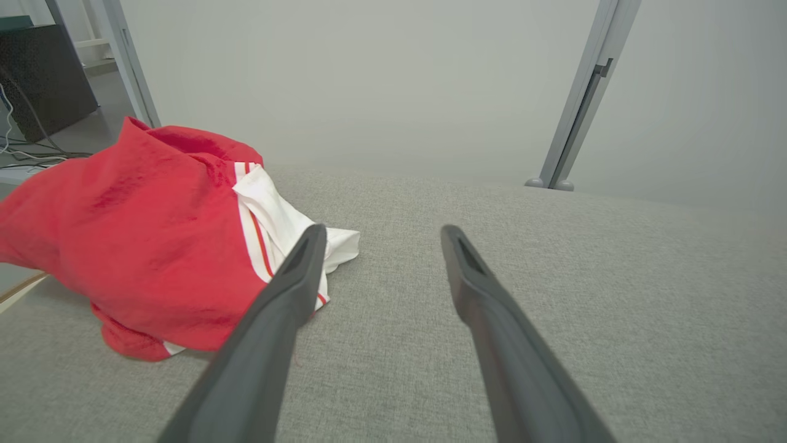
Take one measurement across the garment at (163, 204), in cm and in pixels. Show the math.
True span: about 15.9 cm
Edges: (90, 299), (218, 134)
Span in pixels = sqrt((218 - 90)^2 + (299 - 134)^2) = 209 px
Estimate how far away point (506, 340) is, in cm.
6.3
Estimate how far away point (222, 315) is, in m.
0.184
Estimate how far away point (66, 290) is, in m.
0.243
